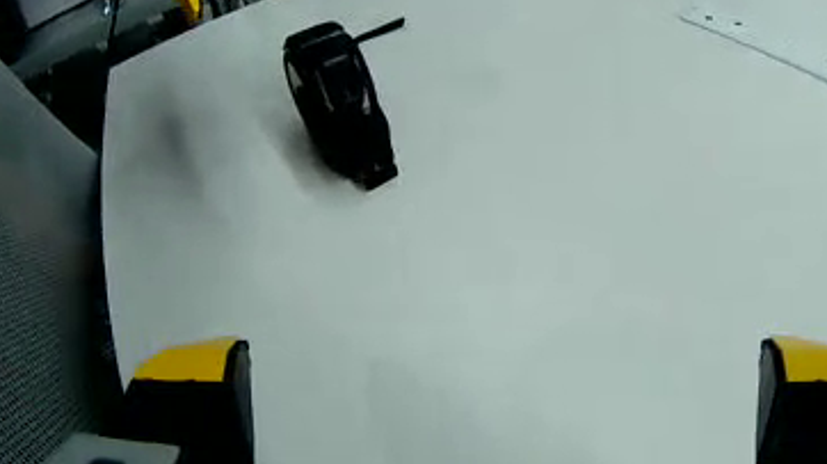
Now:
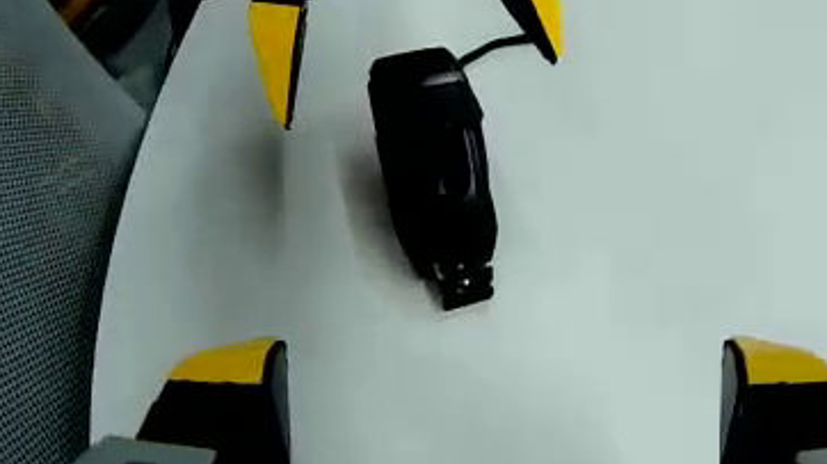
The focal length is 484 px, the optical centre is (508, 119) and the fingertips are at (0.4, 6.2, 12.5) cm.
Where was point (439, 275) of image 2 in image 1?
[362, 176]
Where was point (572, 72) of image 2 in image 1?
[440, 54]
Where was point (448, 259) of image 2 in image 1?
[366, 158]
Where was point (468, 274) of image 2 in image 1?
[381, 167]
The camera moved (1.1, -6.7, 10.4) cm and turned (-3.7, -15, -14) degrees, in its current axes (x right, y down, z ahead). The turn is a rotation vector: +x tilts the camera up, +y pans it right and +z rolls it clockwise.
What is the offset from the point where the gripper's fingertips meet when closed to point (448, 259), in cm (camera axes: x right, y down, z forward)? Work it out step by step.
Match in image 1: (366, 158)
Lens distortion: small
Corrected for the turn = (366, 158) rotated by (3.7, 15, 14) degrees = (494, 107)
Disparity in y = 107 − 259 = -152 px
Pixels from centre = 107 − 119 = -12 px
Depth = (focal length × move down − pixels from centre × move ahead) / disparity = (484 × (-6.7) − (-12) × 10.4) / (-152) = (-3242.8 − (-124.8)) / (-152) = -3118 / (-152) = 20.5 cm
Right of the camera ≈ -2.6 cm
Down from the camera ≈ 6.1 cm
From the fingertips = (right, down, depth) − fingertips = (-2.6, 6.1, 20.5) − (0.4, 6.2, 12.5) = (-3.0, -0.1, 8.0) cm
Between the fingers? no
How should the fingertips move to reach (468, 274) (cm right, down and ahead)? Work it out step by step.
Match in image 1: (381, 167)
Lens distortion: small
Corrected for the turn = (381, 167) rotated by (3.7, 15, 14) degrees = (506, 119)
Disparity in y = 119 − 274 = -155 px
Pixels from centre = 119 − 119 = 0 px
Depth = (focal length × move down − pixels from centre × move ahead) / disparity = (484 × (-6.7) − 0 × 10.4) / (-155) = (-3242.8 − 0) / (-155) = -3242.8 / (-155) = 20.9 cm
Right of the camera ≈ -1.8 cm
Down from the camera ≈ 6.9 cm
From the fingertips = (right, down, depth) − fingertips = (-1.8, 6.9, 20.9) − (0.4, 6.2, 12.5) = (-2.2, 0.7, 8.4) cm
Between the fingers? no
